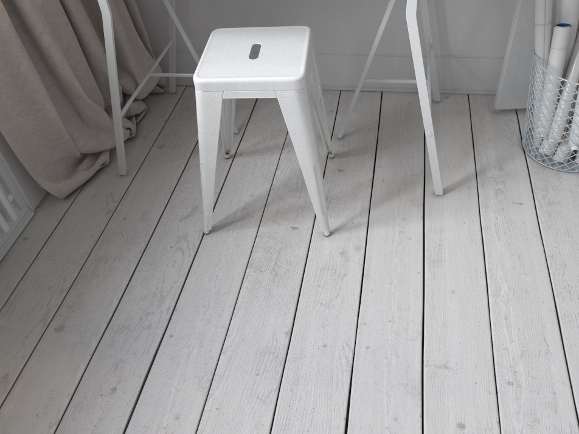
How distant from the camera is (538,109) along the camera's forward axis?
1.75 m

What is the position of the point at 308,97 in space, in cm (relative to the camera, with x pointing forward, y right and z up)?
(143, 5, 32)

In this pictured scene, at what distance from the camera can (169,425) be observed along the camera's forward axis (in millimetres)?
1295

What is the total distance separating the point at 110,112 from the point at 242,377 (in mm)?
1239

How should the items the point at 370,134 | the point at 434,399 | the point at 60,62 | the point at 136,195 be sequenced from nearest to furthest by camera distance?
the point at 434,399, the point at 60,62, the point at 136,195, the point at 370,134

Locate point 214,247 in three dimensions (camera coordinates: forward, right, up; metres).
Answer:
(1.70, -0.23, -0.10)

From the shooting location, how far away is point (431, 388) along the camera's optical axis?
1.31 meters

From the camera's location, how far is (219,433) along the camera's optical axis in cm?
127

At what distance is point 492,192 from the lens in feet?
5.85

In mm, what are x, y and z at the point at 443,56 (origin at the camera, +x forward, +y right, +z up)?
(2122, 604, 632)

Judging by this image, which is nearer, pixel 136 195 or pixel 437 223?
pixel 437 223

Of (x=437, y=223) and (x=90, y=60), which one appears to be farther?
(x=90, y=60)

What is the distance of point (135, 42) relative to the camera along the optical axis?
210 centimetres

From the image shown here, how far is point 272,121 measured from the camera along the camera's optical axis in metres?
2.17

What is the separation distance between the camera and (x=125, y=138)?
81.7 inches

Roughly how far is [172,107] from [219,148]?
1.26 feet

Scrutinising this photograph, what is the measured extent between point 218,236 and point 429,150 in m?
0.72

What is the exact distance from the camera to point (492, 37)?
2036 mm

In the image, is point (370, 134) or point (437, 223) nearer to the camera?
point (437, 223)

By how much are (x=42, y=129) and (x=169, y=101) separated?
2.17 feet

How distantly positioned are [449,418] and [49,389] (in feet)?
3.28

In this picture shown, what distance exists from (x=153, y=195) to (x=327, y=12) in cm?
97

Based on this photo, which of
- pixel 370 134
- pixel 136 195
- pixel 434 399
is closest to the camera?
pixel 434 399
